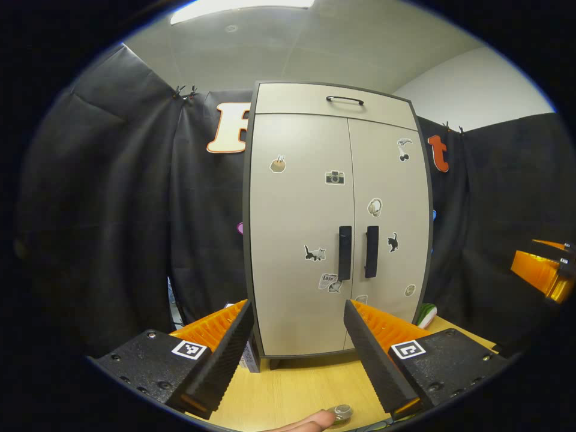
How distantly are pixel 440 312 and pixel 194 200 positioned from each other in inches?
67.36

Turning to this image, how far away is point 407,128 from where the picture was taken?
444mm

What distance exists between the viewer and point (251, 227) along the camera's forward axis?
41.9cm

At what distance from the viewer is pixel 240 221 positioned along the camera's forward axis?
2.565ft

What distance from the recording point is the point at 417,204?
43.1cm

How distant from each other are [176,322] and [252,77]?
2.279 meters

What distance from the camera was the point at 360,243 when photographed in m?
0.424

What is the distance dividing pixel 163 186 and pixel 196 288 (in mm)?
510

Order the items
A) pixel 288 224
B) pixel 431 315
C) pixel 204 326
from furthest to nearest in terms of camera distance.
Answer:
pixel 431 315, pixel 288 224, pixel 204 326

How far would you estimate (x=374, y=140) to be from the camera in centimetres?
43.1

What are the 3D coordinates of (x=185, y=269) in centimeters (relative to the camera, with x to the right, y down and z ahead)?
(-44.2, 25.7, 71.0)

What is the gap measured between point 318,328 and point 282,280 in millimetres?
189

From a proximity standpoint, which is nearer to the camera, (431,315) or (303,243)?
(303,243)

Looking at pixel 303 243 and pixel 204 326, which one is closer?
pixel 204 326

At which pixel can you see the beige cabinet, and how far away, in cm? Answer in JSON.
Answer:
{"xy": [301, 240], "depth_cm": 41.7}

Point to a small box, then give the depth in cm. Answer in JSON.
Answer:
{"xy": [250, 359], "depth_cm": 42.8}

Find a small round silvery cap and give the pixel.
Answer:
(342, 412)

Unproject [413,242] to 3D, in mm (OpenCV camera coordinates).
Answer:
(336, 81, 431)

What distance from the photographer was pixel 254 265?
415 mm

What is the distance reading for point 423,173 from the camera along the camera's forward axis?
43.3cm
